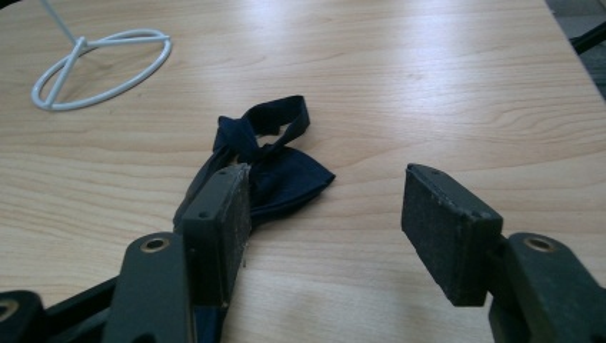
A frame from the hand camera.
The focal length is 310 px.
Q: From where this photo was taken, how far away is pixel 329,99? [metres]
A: approx. 0.210 metres
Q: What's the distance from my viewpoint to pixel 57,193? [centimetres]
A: approx. 19.8 centimetres
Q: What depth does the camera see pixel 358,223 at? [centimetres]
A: approx. 14.5 centimetres
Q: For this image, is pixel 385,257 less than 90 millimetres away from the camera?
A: no
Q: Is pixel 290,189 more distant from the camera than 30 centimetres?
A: no
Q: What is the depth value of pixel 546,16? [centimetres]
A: approx. 22.6 centimetres
